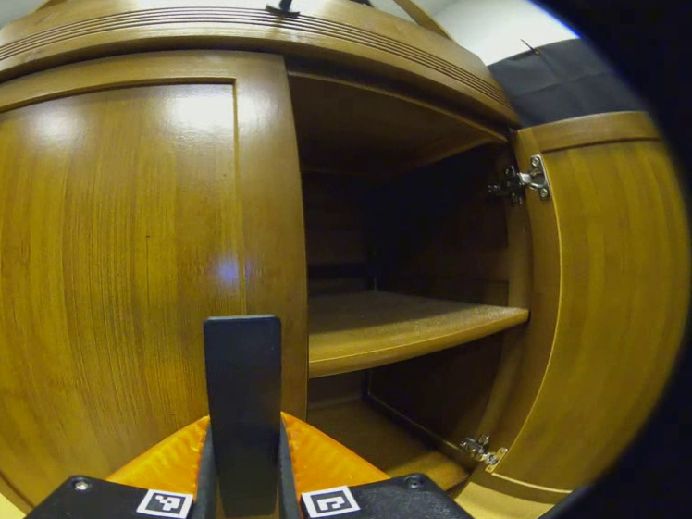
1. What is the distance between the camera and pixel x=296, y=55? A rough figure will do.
0.16 m, roughly.
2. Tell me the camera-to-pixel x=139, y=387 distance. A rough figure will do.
Around 0.11 m.
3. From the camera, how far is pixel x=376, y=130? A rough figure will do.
0.29 m, roughly.
